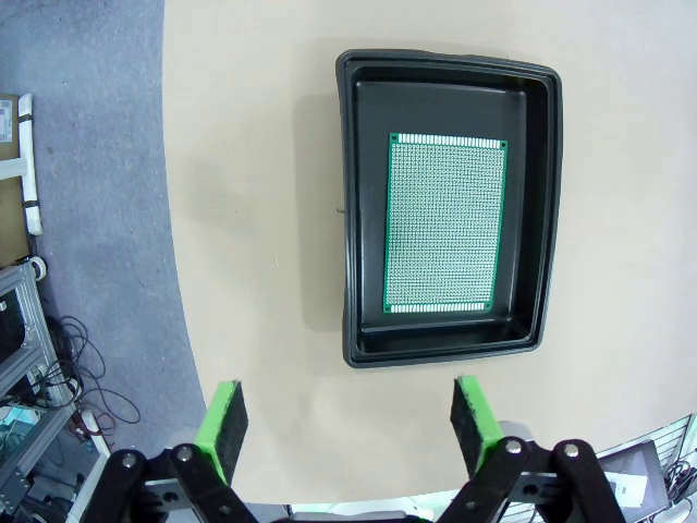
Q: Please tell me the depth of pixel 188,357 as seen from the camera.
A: 48.0in
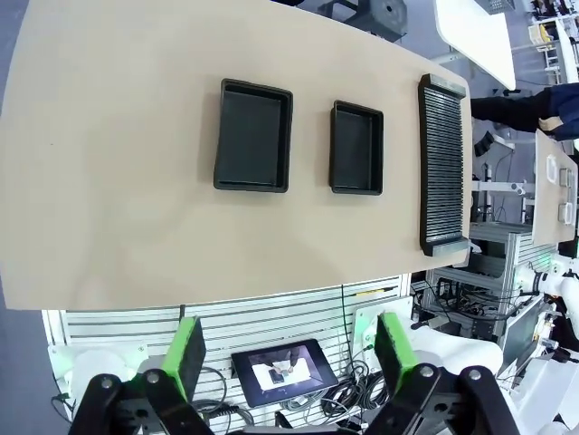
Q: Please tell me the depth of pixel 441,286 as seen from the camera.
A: 80.4in
